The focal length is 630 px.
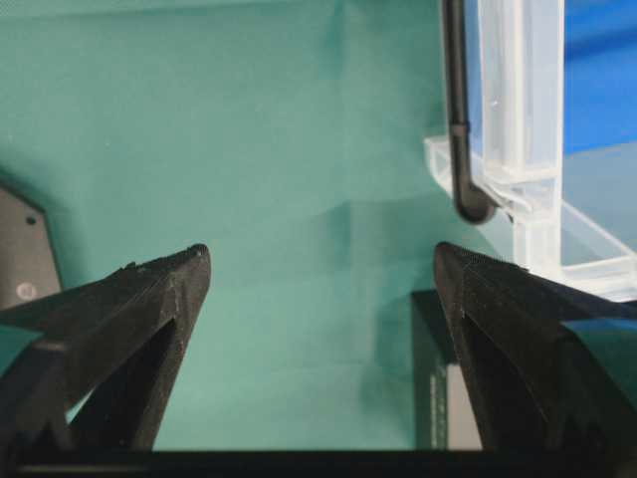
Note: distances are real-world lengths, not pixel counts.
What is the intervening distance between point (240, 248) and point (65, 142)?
4.73 inches

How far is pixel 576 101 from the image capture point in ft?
1.197

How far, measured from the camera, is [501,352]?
111 mm

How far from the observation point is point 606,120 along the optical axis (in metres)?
0.372

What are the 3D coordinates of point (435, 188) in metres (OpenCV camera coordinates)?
(0.080, -0.029, 0.399)

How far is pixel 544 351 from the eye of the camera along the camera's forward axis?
9.7 cm

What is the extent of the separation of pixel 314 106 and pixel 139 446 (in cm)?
27.5

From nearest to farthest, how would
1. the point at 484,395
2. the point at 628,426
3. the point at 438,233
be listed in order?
the point at 628,426, the point at 484,395, the point at 438,233

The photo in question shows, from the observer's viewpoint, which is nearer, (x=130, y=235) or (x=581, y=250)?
(x=581, y=250)

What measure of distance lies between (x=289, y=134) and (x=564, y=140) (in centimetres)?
16.3

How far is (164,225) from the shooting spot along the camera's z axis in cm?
38.8

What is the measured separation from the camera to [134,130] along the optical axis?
36.4cm

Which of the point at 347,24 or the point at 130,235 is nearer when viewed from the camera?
the point at 347,24

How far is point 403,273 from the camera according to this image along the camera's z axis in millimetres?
419

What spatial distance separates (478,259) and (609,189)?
0.836ft

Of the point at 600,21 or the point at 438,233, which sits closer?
the point at 600,21

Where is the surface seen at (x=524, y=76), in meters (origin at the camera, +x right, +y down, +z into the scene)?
(0.075, -0.055, 0.219)

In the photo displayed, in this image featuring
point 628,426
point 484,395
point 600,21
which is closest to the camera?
point 628,426

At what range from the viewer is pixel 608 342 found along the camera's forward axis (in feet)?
0.311

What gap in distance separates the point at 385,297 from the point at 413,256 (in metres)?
0.034

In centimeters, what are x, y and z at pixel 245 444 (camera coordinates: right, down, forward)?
(-4.5, 15.2, 45.9)

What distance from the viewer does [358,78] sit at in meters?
0.367

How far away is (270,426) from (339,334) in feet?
0.290
